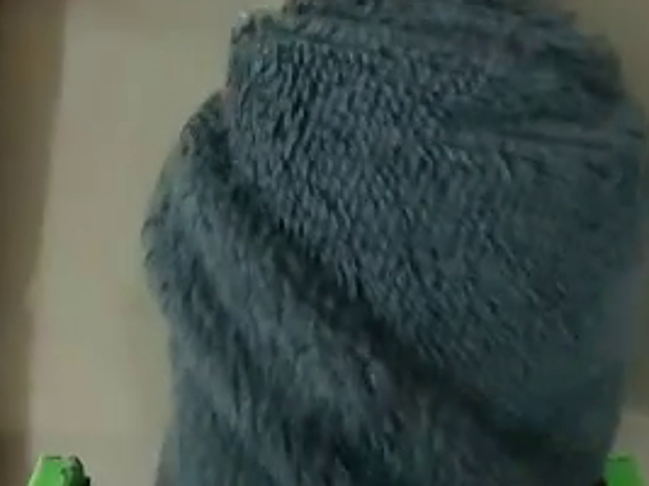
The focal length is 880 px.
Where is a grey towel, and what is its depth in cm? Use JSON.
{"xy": [402, 324], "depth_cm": 10.4}
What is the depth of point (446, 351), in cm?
10.4
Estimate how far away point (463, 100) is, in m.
0.098
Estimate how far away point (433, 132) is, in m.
0.099
